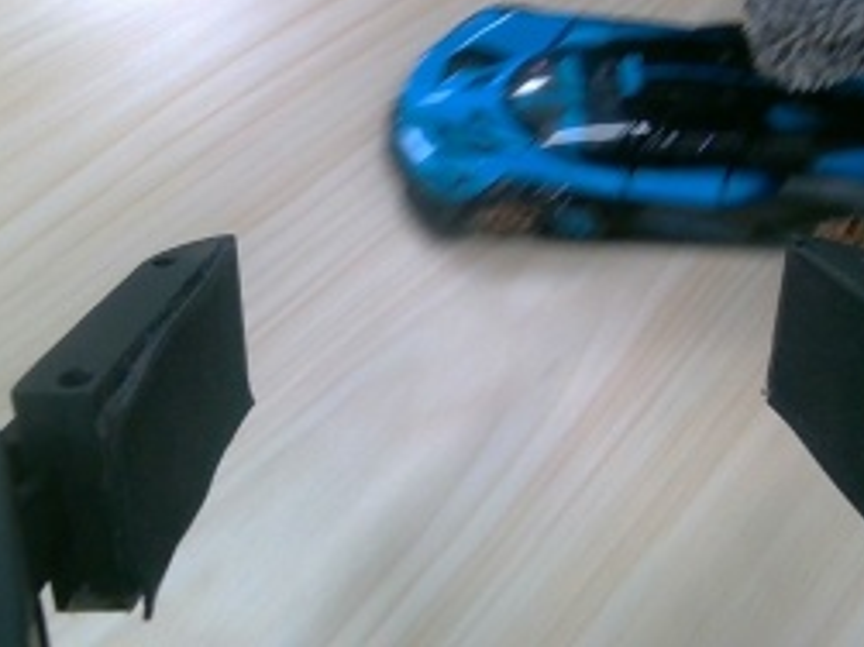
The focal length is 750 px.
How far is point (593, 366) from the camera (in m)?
0.190
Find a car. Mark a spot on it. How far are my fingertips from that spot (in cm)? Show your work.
Where the fingertips would meet: at (497, 283), depth ≈ 11.4 cm
Car: at (666, 132), depth ≈ 19.0 cm
Forward = object depth - fingertip depth = 19.0 - 11.4 = 7.6 cm
Right of the fingertips ≈ 4.9 cm
Down from the fingertips ≈ -3.3 cm
Distance = sqrt(forward^2 + right^2 + down^2) = sqrt(7.6^2 + 4.9^2 + (-3.3)^2) = 9.6 cm
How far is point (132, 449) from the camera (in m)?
0.064
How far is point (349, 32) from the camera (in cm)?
24.5
